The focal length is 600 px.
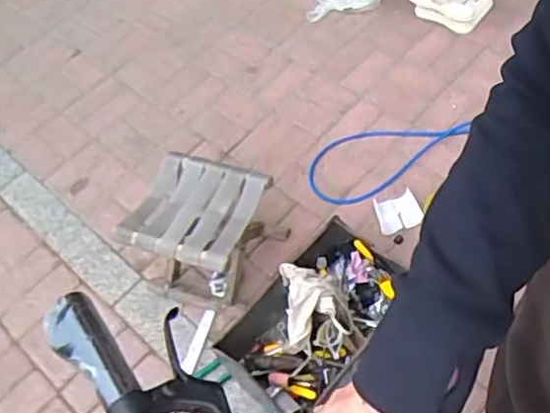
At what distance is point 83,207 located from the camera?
5.901 ft

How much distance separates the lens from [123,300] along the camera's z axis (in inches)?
62.99

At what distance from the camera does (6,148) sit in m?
1.959

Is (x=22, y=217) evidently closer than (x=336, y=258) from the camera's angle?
No

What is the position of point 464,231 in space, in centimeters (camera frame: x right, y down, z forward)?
(11.7, 1.6, 35.4)

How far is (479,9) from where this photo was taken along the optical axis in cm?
176.5

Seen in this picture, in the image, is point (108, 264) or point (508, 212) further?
point (108, 264)

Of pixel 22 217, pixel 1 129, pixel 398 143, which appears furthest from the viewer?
pixel 1 129

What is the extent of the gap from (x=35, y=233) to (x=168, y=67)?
25.88 inches

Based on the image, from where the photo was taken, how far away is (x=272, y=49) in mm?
1990

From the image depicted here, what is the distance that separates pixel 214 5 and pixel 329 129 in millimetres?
698

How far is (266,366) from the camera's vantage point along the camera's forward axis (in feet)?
4.475

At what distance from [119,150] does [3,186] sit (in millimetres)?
311

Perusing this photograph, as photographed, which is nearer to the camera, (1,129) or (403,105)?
(403,105)

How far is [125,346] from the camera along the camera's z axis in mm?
1541

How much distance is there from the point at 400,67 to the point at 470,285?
1581 millimetres

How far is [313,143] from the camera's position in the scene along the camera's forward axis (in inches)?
69.00

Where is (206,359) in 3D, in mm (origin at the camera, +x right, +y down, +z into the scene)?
(-138, 344, 1493)

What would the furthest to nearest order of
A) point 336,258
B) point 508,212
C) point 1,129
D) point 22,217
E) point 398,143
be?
point 1,129
point 22,217
point 398,143
point 336,258
point 508,212

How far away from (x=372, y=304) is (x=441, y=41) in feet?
3.080

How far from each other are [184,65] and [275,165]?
56.9 centimetres

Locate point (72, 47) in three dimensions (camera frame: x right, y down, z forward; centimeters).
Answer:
(-64.4, -53.4, 212.2)

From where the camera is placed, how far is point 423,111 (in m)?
1.711
